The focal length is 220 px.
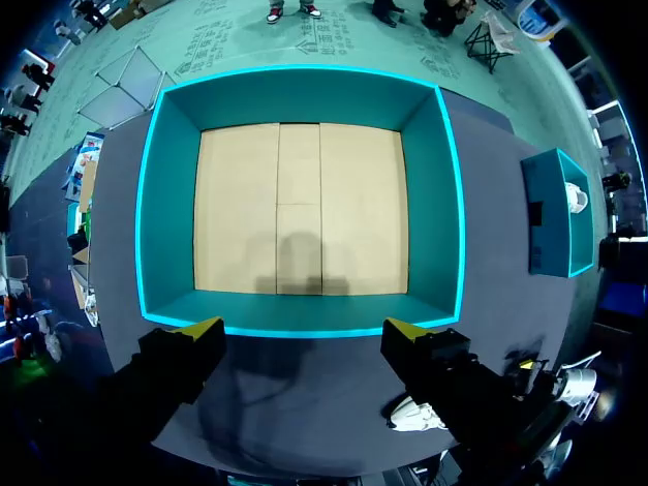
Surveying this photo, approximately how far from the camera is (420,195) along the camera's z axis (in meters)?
0.299

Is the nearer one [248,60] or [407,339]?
[407,339]

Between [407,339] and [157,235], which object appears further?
[157,235]

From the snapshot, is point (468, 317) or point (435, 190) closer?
point (435, 190)

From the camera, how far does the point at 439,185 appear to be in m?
0.242

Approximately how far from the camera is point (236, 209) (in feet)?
1.049

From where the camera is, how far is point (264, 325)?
0.670 ft

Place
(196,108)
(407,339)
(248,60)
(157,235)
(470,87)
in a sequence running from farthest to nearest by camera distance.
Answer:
(470,87) > (248,60) > (196,108) > (157,235) > (407,339)

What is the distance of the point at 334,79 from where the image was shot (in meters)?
0.214

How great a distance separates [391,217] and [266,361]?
0.322m

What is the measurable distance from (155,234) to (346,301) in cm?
27.2

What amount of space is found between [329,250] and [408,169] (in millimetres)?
187

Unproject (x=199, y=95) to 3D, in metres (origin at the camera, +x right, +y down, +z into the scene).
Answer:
(-0.166, -0.202, 0.212)

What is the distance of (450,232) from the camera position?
0.227 meters

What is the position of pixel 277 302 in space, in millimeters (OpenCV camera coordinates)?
(-63, 81, 287)

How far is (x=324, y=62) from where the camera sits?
12.81 inches

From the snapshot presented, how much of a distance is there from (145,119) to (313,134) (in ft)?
1.263

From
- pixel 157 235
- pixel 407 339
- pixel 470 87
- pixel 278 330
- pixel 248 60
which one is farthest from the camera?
pixel 470 87

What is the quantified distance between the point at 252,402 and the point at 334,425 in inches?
7.04

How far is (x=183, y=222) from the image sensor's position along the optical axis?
0.284 m

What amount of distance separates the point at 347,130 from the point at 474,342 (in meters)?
0.509

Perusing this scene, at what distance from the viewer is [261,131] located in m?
0.319

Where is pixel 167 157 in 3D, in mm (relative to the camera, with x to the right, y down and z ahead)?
(-210, -117, 225)
